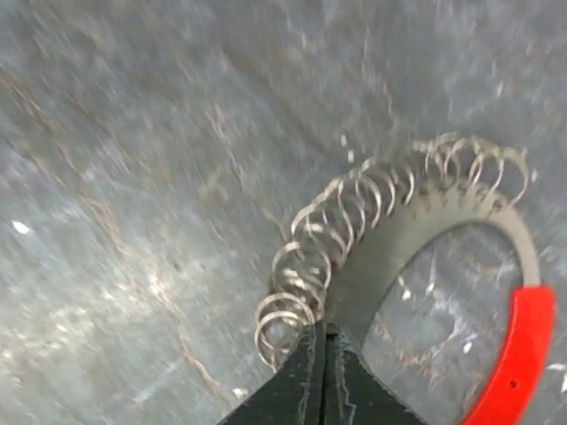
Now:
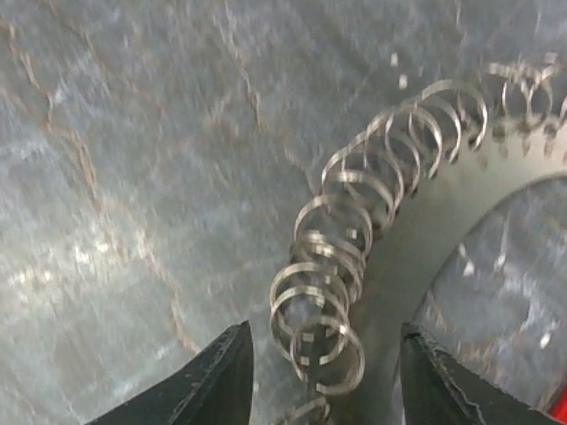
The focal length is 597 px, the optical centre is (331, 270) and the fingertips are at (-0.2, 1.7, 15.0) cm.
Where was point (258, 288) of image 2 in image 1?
[245, 314]
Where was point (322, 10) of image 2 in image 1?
[288, 105]
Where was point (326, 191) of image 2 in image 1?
[295, 239]
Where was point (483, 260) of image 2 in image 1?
[417, 287]
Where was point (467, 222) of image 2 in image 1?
[403, 258]
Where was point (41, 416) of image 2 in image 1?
[78, 421]
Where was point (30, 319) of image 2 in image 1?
[68, 345]
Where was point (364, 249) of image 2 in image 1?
[325, 282]
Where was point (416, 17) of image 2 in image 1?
[358, 108]
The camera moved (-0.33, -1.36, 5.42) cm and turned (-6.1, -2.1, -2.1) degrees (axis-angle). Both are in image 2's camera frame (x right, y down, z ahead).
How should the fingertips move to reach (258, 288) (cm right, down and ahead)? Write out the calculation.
Same point in image 1: (245, 314)
Lens distortion: small
With the camera's turn undone = (245, 314) rotated by (6.1, 2.1, 2.1) degrees = (267, 248)
Shift in y = 248 − 288 = -40 px
Pixels from centre = 248 − 270 = -22 px
Depth = (focal length × move down − pixels from centre × move ahead) / shift = (597 × (-1.36) − (-22) × 5.42) / (-40) = (-811.92 − (-119.24)) / (-40) = -692.68 / (-40) = 17.3 cm
Right of the camera = (x − centre x) × depth / focal length = (258 − 331) × 17.3 / 597 = -2.1 cm
Down from the camera = (y − centre y) × depth / focal length = (288 − 270) × 17.3 / 597 = 0.5 cm
Offset = (right, down, depth) − fingertips = (-2.1, 0.5, 17.3) − (-0.2, 1.7, 15.0) = (-1.9, -1.2, 2.3) cm
Between the fingers? no
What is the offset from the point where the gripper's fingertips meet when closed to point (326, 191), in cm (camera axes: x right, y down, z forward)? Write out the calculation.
Same point in image 1: (295, 239)
Lens distortion: small
With the camera's turn undone = (295, 239) rotated by (6.1, 2.1, 2.1) degrees = (319, 174)
Shift in y = 174 − 191 = -17 px
Pixels from centre = 174 − 270 = -96 px
Depth = (focal length × move down − pixels from centre × move ahead) / shift = (597 × (-1.36) − (-96) × 5.42) / (-17) = (-811.92 − (-520.32)) / (-17) = -291.6 / (-17) = 17.2 cm
Right of the camera = (x − centre x) × depth / focal length = (326 − 331) × 17.2 / 597 = -0.1 cm
Down from the camera = (y − centre y) × depth / focal length = (191 − 270) × 17.2 / 597 = -2.3 cm
Offset = (right, down, depth) − fingertips = (-0.1, -2.3, 17.2) − (-0.2, 1.7, 15.0) = (0.1, -4.0, 2.2) cm
Between the fingers? no
